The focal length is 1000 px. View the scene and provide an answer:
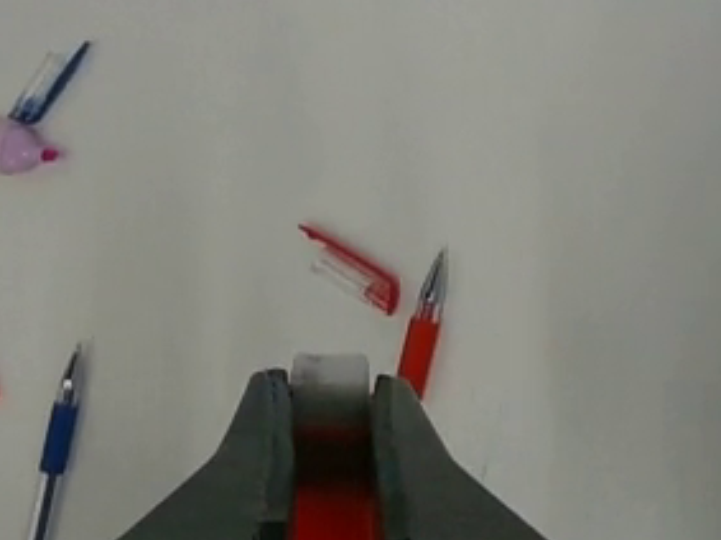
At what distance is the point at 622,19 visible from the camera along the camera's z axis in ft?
1.107

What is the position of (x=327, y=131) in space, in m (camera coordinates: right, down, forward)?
(-0.013, -0.053, 0.380)

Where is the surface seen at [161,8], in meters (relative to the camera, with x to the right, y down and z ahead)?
(-0.084, -0.110, 0.419)

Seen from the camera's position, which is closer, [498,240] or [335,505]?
[335,505]

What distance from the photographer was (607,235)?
33.2cm

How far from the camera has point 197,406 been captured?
0.391 meters

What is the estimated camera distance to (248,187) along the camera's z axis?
1.286ft

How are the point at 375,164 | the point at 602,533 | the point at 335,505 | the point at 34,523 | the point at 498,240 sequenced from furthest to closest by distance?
the point at 34,523
the point at 375,164
the point at 498,240
the point at 602,533
the point at 335,505

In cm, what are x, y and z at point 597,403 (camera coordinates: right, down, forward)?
(7.7, 4.4, 32.8)

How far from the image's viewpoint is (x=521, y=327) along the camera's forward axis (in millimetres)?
341

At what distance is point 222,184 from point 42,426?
132 mm

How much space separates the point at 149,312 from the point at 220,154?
71 millimetres

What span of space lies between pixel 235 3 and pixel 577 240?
0.172 m

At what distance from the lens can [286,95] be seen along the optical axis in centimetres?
38.9

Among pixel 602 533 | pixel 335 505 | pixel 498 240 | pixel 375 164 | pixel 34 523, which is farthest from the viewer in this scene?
pixel 34 523

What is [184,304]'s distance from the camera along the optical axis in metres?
0.399

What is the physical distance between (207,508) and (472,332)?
0.853 ft

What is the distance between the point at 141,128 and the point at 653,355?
22.6 cm

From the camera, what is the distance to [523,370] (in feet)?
1.113

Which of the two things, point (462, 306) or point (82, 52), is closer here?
point (462, 306)

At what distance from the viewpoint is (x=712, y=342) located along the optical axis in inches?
12.40

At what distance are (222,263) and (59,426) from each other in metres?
0.099

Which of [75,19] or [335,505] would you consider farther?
[75,19]
